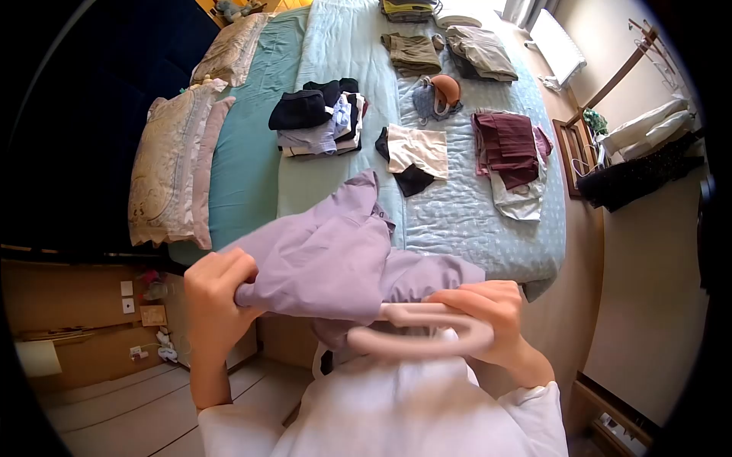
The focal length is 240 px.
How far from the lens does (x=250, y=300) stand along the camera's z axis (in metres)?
0.178

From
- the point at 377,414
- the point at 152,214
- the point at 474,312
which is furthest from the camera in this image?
the point at 152,214

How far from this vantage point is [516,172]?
0.665 meters

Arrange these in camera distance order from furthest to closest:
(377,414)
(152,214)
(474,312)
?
(152,214) > (377,414) > (474,312)

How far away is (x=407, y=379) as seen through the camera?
256mm

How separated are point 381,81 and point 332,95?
0.829 ft

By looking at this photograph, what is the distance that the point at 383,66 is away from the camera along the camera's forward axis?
2.626 ft

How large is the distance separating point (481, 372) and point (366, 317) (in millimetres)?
350

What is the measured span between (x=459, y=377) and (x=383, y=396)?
99 millimetres

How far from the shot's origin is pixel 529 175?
2.134 ft

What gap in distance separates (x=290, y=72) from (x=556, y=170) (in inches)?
49.98

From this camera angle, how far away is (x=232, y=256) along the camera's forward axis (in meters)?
0.193

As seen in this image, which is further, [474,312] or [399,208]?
[399,208]

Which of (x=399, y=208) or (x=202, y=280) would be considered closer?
(x=202, y=280)

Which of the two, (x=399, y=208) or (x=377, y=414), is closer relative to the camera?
(x=377, y=414)

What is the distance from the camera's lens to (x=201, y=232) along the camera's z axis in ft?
2.760

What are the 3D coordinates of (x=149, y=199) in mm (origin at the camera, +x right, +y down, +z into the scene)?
(-795, -133, 637)

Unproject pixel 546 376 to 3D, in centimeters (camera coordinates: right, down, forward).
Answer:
(28.3, 21.1, 21.3)

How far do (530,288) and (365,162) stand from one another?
890mm

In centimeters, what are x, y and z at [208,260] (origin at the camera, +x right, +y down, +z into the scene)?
(-14.3, 2.5, 19.3)

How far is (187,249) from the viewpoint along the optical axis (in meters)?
0.905

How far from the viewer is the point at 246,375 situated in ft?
3.733

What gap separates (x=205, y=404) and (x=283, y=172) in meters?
0.794
